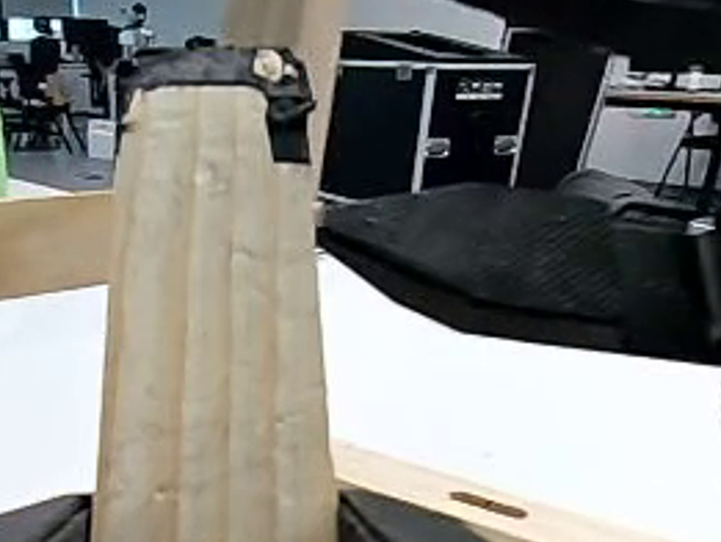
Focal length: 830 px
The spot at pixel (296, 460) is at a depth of 9.3 centimetres.
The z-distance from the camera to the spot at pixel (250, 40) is 25.8 centimetres.
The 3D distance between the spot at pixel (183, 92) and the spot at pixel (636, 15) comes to 5.9 centimetres.
